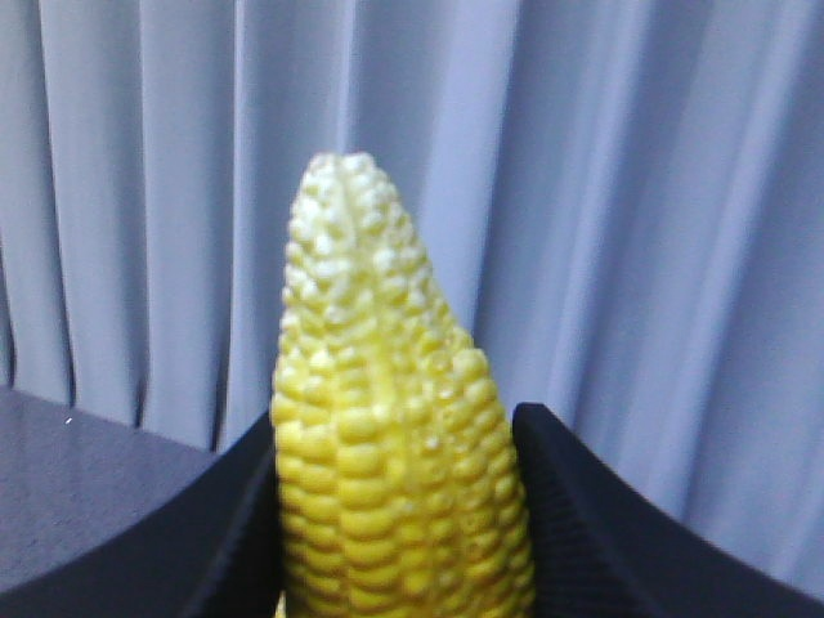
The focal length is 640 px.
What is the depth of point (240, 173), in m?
0.720
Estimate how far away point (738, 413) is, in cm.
63.9
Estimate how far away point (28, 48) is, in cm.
78.2
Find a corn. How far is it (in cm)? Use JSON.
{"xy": [404, 511], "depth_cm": 7.9}
